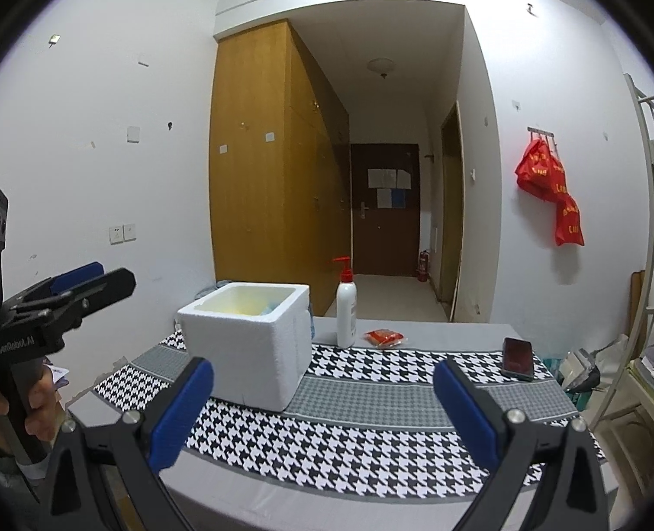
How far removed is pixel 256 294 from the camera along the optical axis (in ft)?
1.65

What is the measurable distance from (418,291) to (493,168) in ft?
7.42

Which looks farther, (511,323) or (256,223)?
(256,223)

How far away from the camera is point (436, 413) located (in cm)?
34.5

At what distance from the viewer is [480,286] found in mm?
1535

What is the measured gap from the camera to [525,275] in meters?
1.21

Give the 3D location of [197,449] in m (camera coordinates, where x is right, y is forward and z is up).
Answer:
(-0.181, 0.271, -0.254)

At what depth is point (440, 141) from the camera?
2.65m

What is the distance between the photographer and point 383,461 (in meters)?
0.27

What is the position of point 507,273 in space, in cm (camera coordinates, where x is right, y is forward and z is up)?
(102.0, 124.5, -2.6)

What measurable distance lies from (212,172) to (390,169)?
283.4 cm

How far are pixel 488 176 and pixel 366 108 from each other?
2840 mm

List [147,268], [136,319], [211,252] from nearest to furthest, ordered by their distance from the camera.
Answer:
[136,319], [147,268], [211,252]

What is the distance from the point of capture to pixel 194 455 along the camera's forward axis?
0.850 ft

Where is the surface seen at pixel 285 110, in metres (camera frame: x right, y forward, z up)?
(-0.262, 1.476, 1.000)

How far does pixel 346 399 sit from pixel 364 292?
2.96 meters

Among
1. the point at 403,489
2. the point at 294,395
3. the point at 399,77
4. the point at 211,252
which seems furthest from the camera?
the point at 399,77

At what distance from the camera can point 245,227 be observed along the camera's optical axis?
1.69m

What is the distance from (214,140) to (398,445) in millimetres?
1956

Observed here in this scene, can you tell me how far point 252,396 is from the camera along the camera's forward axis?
36.6cm

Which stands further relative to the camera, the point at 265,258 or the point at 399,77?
the point at 399,77

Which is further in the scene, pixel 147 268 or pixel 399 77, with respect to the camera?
pixel 399 77

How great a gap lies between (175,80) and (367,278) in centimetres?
350.6
